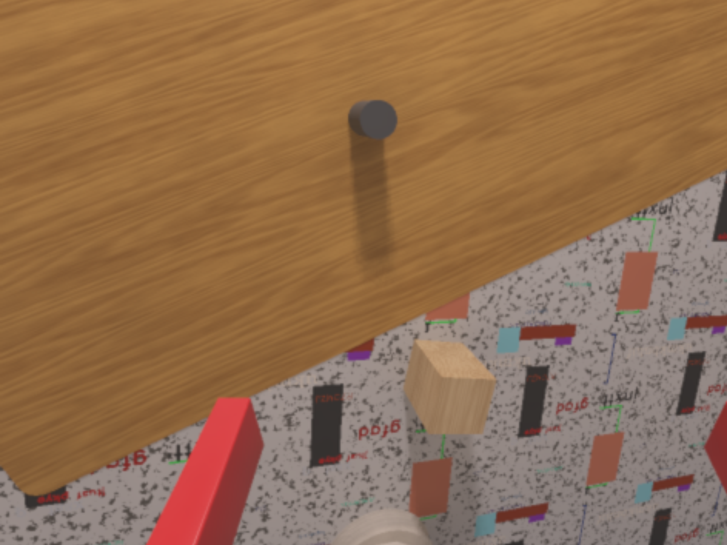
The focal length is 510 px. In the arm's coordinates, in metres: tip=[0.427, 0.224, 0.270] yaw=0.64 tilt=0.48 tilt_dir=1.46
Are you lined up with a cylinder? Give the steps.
Cylinder: at (373, 119)
Spot straight below the gripper: (313, 199)
Offset right in the image ≈ 0.033 m
Offset up in the image ≈ 0.053 m
Image right, in the arm's axes = (cos(yaw), sin(yaw)) = (cos(0.64), sin(0.64)) = (0.802, 0.597)
Image up, in the arm's axes = (-sin(yaw), cos(yaw)) = (-0.597, 0.802)
Move = offset right * image right + offset up * image up = 0.033 * (0.802, 0.597) + 0.053 * (-0.597, 0.802) = (-0.005, 0.062) m
Target = tip + move = (0.427, 0.224) + (-0.005, 0.062) = (0.422, 0.286) m
Length of the move = sqrt((-0.005)^2 + 0.062^2) = 0.062 m
Lined up (within 0.02 m)? 0.062 >= 0.02, so no
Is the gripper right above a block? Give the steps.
Block: at (448, 388)
Spot straight below the gripper: (313, 199)
Offset right in the image ≈ 0.076 m
Offset up in the image ≈ -0.122 m
Image right, in the arm's axes = (cos(yaw), sin(yaw)) = (cos(0.64), sin(0.64)) = (0.802, 0.597)
Image up, in the arm's axes = (-sin(yaw), cos(yaw)) = (-0.597, 0.802)
Move = offset right * image right + offset up * image up = 0.076 * (0.802, 0.597) + (-0.122) * (-0.597, 0.802) = (0.134, -0.052) m
Target = tip + move = (0.427, 0.224) + (0.134, -0.052) = (0.561, 0.172) m
Length of the move = sqrt(0.134^2 + (-0.052)^2) = 0.144 m
Lined up (within 0.02 m)? 0.144 >= 0.02, so no
